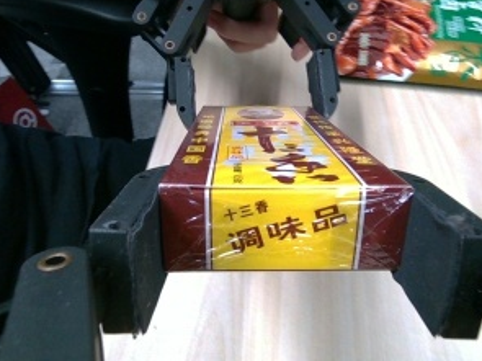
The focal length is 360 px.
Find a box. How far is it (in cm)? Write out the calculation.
Location: (281, 200)
Opposite edges: (159, 189), (410, 186)
Size in pixels = √((410 − 159)² + (189 − 186)²) = 251 px
Actual size ≈ 5.8 cm
Distance from the camera = focal length × actual size ÷ size in pixels = 360 × 5.8 ÷ 251 = 8.3 cm
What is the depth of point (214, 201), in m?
0.08
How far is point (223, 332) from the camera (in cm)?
20.0
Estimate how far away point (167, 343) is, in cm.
19.8
